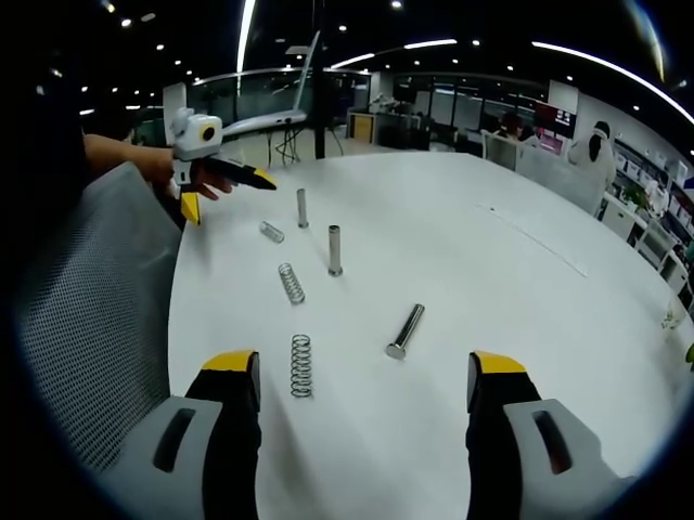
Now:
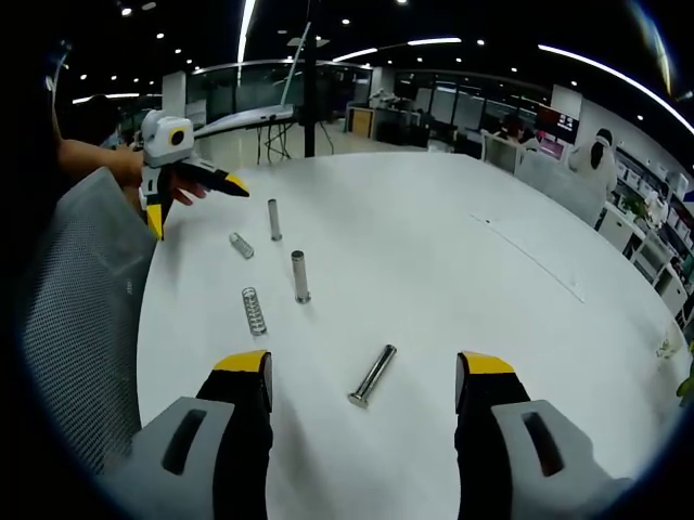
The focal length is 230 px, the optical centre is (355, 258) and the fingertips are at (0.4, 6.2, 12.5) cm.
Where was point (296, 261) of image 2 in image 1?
[333, 234]
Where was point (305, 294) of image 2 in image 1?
[338, 267]
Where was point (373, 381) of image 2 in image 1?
[408, 333]
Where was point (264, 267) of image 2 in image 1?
[294, 249]
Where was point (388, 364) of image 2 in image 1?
[419, 318]
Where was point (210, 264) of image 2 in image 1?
[241, 250]
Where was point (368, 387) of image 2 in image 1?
[404, 337]
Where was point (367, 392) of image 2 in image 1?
[404, 341]
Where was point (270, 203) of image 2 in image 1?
[299, 192]
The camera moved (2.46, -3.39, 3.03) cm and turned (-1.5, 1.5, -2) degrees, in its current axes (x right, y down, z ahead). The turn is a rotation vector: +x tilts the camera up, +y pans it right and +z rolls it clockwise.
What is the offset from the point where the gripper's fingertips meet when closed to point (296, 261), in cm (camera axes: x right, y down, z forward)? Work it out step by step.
In image 1: (333, 234)
Lens distortion: small
Corrected for the turn = (333, 234) rotated by (1.5, -1.5, 2) degrees = (328, 227)
Shift in y = 227 − 261 = -34 px
Pixels from centre = 227 − 258 = -31 px
Depth = (focal length × move down − pixels from centre × move ahead) / shift = (230 × (-3.39) − (-31) × 3.03) / (-34) = (-779.7 − (-93.93)) / (-34) = -685.77 / (-34) = 20.2 cm
Right of the camera = (x − centre x) × depth / focal length = (296 − 355) × 20.2 / 230 = -5.2 cm
Down from the camera = (y − centre y) × depth / focal length = (261 − 258) × 20.2 / 230 = 0.3 cm
From the fingertips = (right, down, depth) − fingertips = (-5.2, 0.3, 20.2) − (0.4, 6.2, 12.5) = (-5.6, -5.9, 7.7) cm
Between the fingers? no
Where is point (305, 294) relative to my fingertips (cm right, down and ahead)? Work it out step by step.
In image 1: (338, 267)
Lens distortion: small
Corrected for the turn = (338, 267) rotated by (1.5, -1.5, 2) degrees = (332, 260)
Shift in y = 260 − 294 = -34 px
Pixels from centre = 260 − 258 = 2 px
Depth = (focal length × move down − pixels from centre × move ahead) / shift = (230 × (-3.39) − 2 × 3.03) / (-34) = (-779.7 − 6.06) / (-34) = -785.76 / (-34) = 23.1 cm
Right of the camera ≈ -5.2 cm
Down from the camera ≈ 3.7 cm
From the fingertips = (right, down, depth) − fingertips = (-5.2, 3.7, 23.1) − (0.4, 6.2, 12.5) = (-5.6, -2.5, 10.6) cm
Between the fingers? no
